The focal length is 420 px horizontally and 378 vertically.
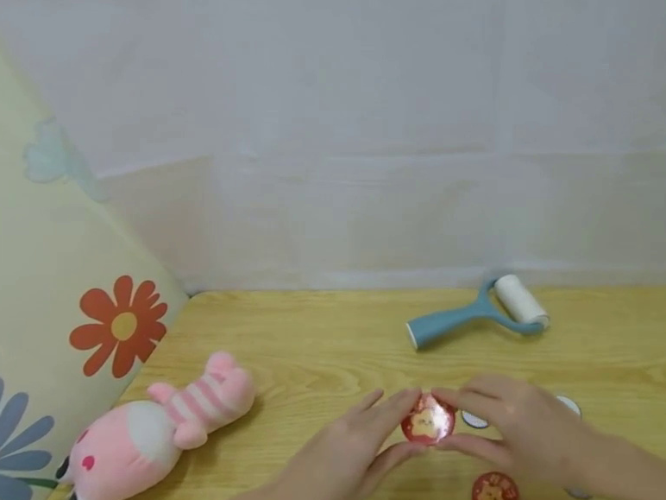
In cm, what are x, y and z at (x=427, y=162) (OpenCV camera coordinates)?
(12.7, -13.2, 56.2)

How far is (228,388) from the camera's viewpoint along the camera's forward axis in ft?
1.780

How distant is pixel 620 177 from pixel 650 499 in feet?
1.443

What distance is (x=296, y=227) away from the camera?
66.9cm

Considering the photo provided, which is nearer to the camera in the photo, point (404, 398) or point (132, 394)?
point (404, 398)

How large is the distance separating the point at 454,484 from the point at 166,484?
12.23 inches

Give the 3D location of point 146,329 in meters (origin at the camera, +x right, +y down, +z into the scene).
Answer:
(-0.254, 0.123, 0.693)

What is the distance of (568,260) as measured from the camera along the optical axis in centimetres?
60.0

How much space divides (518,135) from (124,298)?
0.580m

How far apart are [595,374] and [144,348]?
632mm

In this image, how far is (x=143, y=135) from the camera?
1.955 feet

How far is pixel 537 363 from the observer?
0.543 m

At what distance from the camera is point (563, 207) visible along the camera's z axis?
55.4 centimetres

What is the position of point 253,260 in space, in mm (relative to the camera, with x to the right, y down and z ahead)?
(-119, 17, 723)

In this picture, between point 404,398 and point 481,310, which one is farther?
point 481,310

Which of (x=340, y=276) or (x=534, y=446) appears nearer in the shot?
(x=534, y=446)

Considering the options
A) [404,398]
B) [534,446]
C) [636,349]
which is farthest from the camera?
[636,349]

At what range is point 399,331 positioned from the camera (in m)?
0.630

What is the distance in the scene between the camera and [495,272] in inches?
25.65

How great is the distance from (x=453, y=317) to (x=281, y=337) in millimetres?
260

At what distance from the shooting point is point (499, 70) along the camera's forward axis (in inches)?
18.77

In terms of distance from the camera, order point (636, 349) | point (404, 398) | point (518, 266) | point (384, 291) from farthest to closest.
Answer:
point (384, 291) → point (518, 266) → point (636, 349) → point (404, 398)

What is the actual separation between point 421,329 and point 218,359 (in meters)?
0.260
